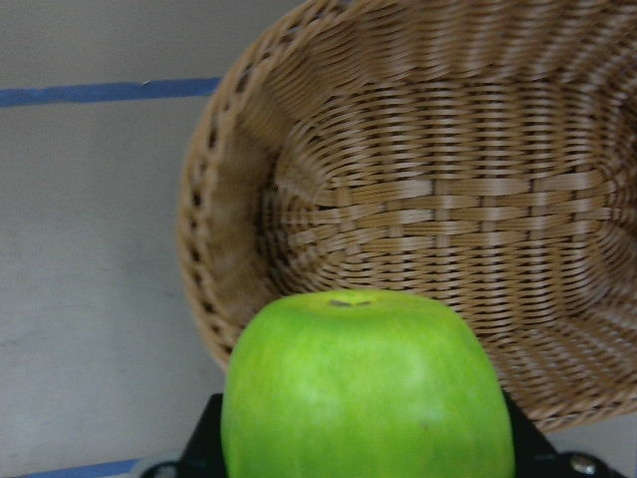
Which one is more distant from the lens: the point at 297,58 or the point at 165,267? The point at 165,267
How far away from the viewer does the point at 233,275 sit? 0.250 meters
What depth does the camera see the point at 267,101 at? 0.235 meters
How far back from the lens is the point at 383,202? 0.292 meters
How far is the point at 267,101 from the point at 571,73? 0.199 meters
